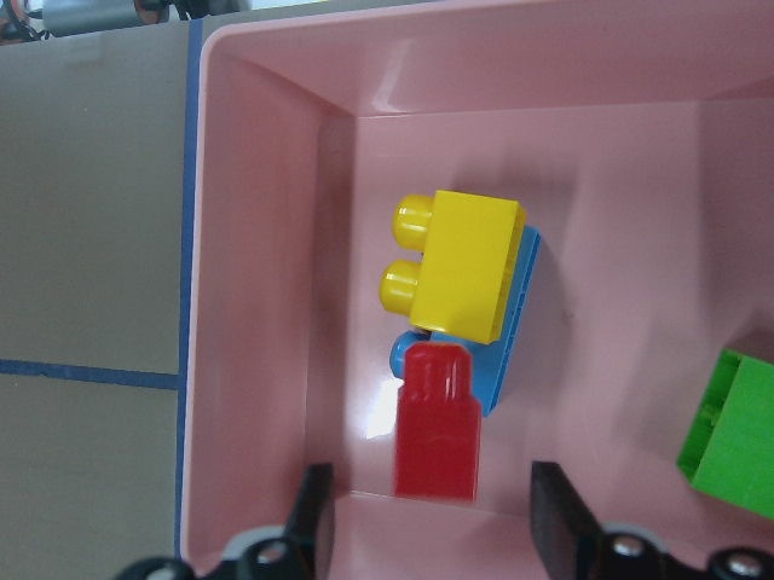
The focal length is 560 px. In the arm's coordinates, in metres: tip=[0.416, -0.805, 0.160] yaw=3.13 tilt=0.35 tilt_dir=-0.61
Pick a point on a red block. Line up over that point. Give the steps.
Red block: pixel (439, 411)
Going straight down, the gripper lands at: (462, 454)
Gap right in the image ≈ -0.007 m
Gap up in the image ≈ 0.017 m
Image right, in the arm's axes = (cos(yaw), sin(yaw)) = (cos(3.13), sin(3.13)) = (-1.000, 0.012)
Image up, in the arm's axes = (-sin(yaw), cos(yaw)) = (-0.012, -1.000)
Move = gap right * image right + gap up * image up = -0.007 * (-1.000, 0.012) + 0.017 * (-0.012, -1.000) = (0.007, -0.017) m
New position = tip + move = (0.416, -0.805) + (0.007, -0.017) = (0.423, -0.822) m
Distance to move = sqrt(0.007^2 + (-0.017)^2) = 0.018 m
Lined up already (within 0.02 m)? 0.018 < 0.02, so yes
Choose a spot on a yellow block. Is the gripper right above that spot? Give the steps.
Yellow block: pixel (452, 293)
Going straight down, the gripper lands at: (462, 454)
Gap right in the image ≈ -0.007 m
Gap up in the image ≈ 0.064 m
Image right, in the arm's axes = (cos(yaw), sin(yaw)) = (cos(3.13), sin(3.13)) = (-1.000, 0.012)
Image up, in the arm's axes = (-sin(yaw), cos(yaw)) = (-0.012, -1.000)
Move = gap right * image right + gap up * image up = -0.007 * (-1.000, 0.012) + 0.064 * (-0.012, -1.000) = (0.006, -0.064) m
New position = tip + move = (0.416, -0.805) + (0.006, -0.064) = (0.422, -0.869) m
Distance to move = sqrt(0.006^2 + (-0.064)^2) = 0.064 m
Lined up (within 0.02 m)? 0.064 >= 0.02, so no
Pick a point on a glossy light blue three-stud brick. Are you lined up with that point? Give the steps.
Glossy light blue three-stud brick: pixel (490, 357)
Going straight down, the gripper lands at: (462, 454)
Gap right in the image ≈ 0.005 m
Gap up in the image ≈ 0.034 m
Image right, in the arm's axes = (cos(yaw), sin(yaw)) = (cos(3.13), sin(3.13)) = (-1.000, 0.012)
Image up, in the arm's axes = (-sin(yaw), cos(yaw)) = (-0.012, -1.000)
Move = gap right * image right + gap up * image up = 0.005 * (-1.000, 0.012) + 0.034 * (-0.012, -1.000) = (-0.005, -0.034) m
New position = tip + move = (0.416, -0.805) + (-0.005, -0.034) = (0.411, -0.839) m
Distance to move = sqrt((-0.005)^2 + (-0.034)^2) = 0.034 m
Lined up (within 0.02 m)? 0.034 >= 0.02, so no
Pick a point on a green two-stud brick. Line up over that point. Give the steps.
Green two-stud brick: pixel (727, 456)
Going straight down, the gripper lands at: (462, 454)
Gap right in the image ≈ 0.105 m
Gap up in the image ≈ -0.011 m
Image right, in the arm's axes = (cos(yaw), sin(yaw)) = (cos(3.13), sin(3.13)) = (-1.000, 0.012)
Image up, in the arm's axes = (-sin(yaw), cos(yaw)) = (-0.012, -1.000)
Move = gap right * image right + gap up * image up = 0.105 * (-1.000, 0.012) + (-0.011) * (-0.012, -1.000) = (-0.105, 0.012) m
New position = tip + move = (0.416, -0.805) + (-0.105, 0.012) = (0.311, -0.793) m
Distance to move = sqrt((-0.105)^2 + 0.012^2) = 0.106 m
Lined up already (within 0.02 m)? 0.106 >= 0.02, so no
